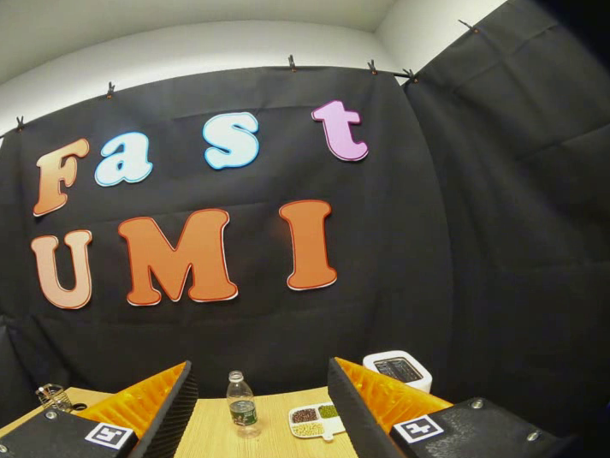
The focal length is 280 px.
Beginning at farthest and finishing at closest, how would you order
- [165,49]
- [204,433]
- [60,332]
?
[165,49] > [60,332] > [204,433]

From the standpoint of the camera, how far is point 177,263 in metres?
0.71

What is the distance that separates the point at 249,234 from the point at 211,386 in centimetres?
55.3

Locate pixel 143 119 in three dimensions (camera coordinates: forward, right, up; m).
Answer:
(0.737, -0.520, 0.433)

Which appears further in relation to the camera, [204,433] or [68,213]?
[68,213]

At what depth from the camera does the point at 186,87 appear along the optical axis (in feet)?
2.63

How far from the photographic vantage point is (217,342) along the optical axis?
709 millimetres

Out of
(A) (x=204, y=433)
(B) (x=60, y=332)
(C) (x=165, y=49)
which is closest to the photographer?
(A) (x=204, y=433)

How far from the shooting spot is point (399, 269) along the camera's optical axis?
85.0 centimetres

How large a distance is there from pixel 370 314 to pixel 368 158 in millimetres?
575

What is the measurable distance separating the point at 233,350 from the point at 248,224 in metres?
0.43

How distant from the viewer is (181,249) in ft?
2.35

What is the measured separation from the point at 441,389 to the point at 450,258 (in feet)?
1.91

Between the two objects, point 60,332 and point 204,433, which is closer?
point 204,433

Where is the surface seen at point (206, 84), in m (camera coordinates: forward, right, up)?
(0.829, -0.329, 0.610)

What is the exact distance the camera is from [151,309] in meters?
0.68

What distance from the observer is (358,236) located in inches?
32.98

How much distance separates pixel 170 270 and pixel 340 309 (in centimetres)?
51.7

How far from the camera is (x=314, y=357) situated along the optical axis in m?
0.75

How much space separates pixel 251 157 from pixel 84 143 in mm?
584

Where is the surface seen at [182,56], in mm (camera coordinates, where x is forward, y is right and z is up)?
(841, -457, 833)

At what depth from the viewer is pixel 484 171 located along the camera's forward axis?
0.78 m

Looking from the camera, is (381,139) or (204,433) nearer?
(204,433)
